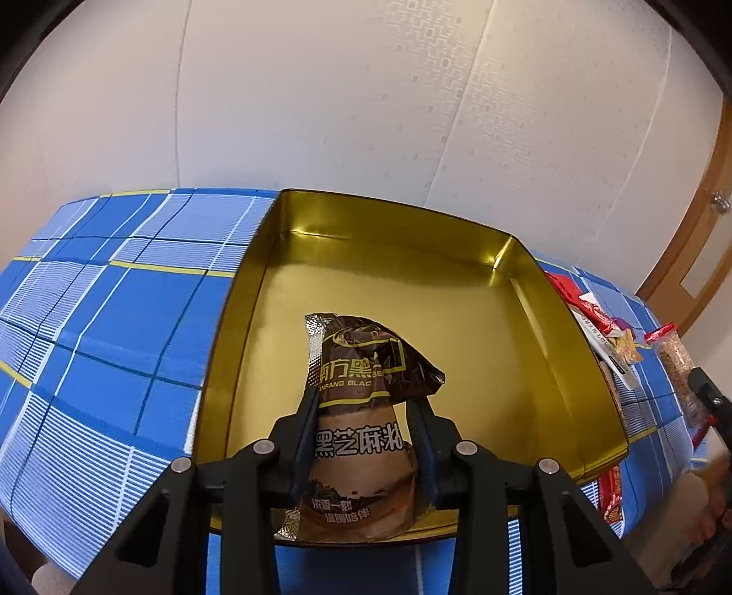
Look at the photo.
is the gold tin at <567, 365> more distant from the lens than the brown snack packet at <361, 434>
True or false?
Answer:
True.
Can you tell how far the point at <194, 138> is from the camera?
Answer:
Around 29.0 cm.
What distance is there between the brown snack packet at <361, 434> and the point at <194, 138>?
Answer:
Around 43.5 cm.
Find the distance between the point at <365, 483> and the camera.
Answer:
Around 8.3 cm.
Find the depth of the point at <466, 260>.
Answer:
Around 32.2 cm.
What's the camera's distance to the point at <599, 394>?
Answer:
Around 16.6 cm.
